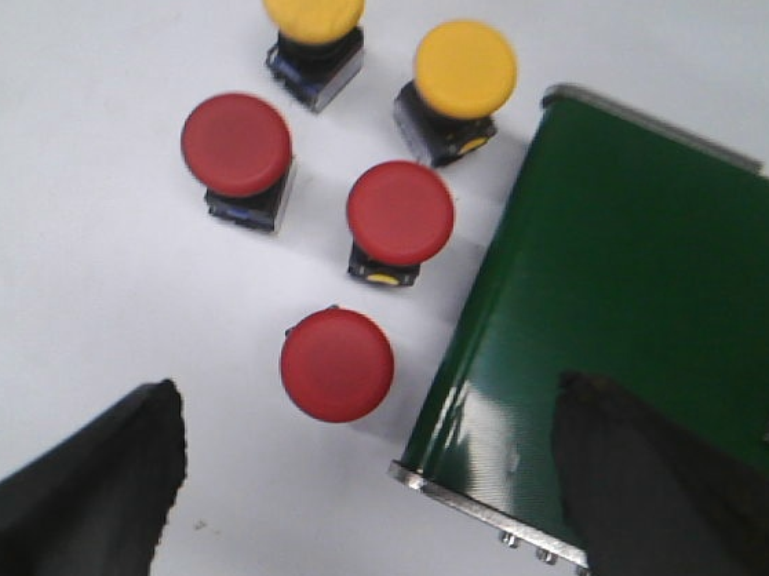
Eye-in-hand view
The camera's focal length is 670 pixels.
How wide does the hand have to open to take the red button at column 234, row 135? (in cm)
3.8 centimetres
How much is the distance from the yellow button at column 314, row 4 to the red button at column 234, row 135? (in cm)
5.8 centimetres
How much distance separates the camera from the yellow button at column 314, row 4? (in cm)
24.8 centimetres
